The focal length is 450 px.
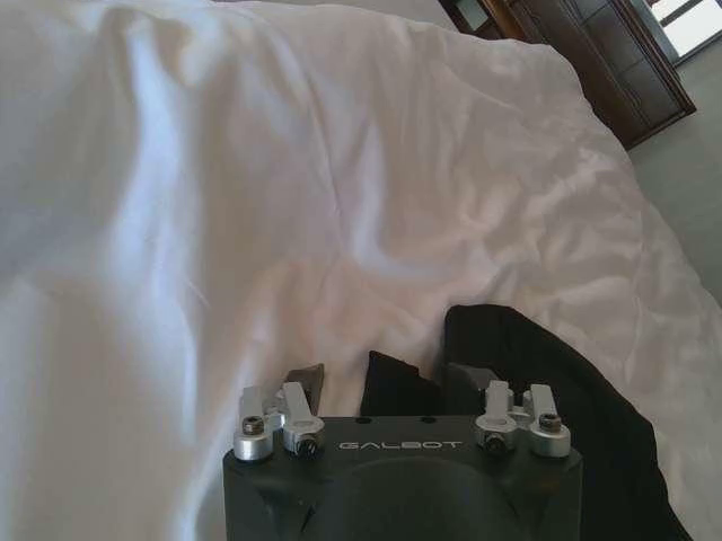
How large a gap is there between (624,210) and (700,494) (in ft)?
1.857

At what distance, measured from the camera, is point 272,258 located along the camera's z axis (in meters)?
0.234

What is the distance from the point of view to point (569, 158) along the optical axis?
2.621ft

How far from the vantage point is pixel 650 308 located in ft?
2.295

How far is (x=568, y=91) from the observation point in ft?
3.799

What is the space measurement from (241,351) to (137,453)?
0.058 m

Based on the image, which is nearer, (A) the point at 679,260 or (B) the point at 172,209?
(B) the point at 172,209

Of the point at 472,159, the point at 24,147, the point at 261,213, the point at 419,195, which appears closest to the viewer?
the point at 24,147

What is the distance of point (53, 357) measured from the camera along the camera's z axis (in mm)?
148

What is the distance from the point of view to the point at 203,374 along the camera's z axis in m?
0.182

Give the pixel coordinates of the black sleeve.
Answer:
(395, 384)

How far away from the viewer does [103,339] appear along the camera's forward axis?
0.161 meters

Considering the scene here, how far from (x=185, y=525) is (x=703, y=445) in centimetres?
64.5

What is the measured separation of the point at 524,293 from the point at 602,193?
21.26 inches

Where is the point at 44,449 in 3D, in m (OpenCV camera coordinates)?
(-0.099, 0.054, 0.137)

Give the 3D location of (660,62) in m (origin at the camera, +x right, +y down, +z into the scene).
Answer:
(1.587, -1.147, 2.357)

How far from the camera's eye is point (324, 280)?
0.261 metres

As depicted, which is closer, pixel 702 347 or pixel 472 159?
pixel 472 159
